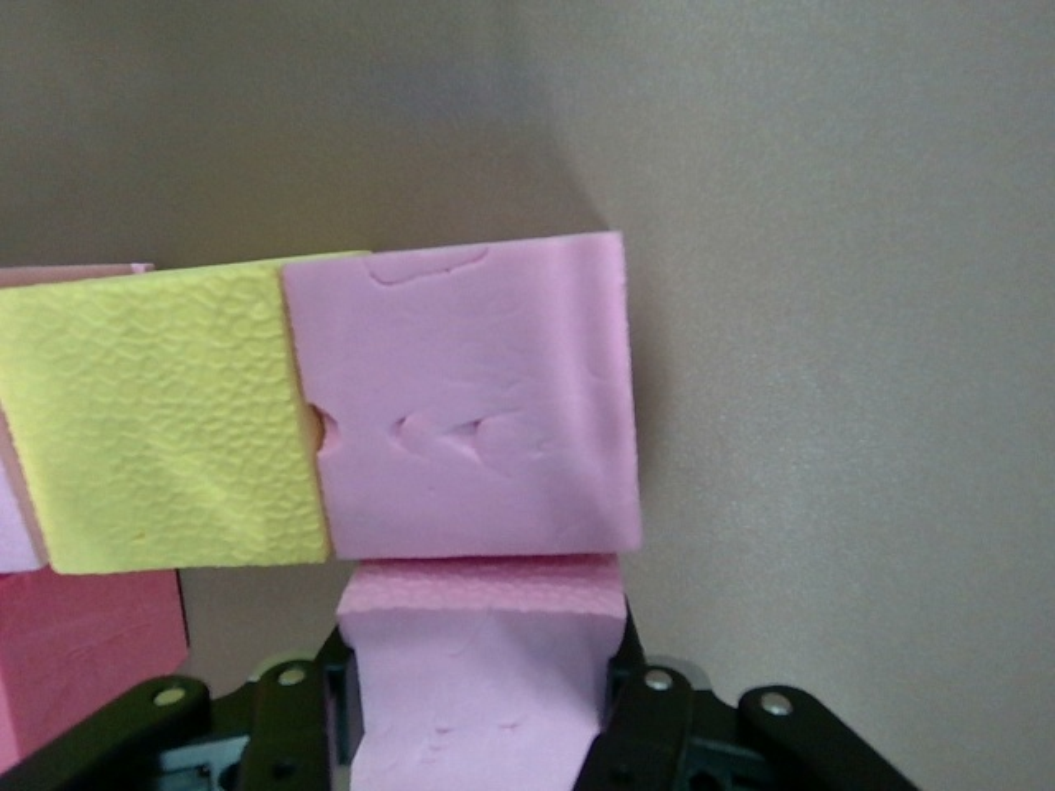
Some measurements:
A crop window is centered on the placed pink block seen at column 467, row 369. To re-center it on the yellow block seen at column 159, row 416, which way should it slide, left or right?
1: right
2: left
2
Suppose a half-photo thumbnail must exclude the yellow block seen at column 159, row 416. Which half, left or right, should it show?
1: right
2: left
1
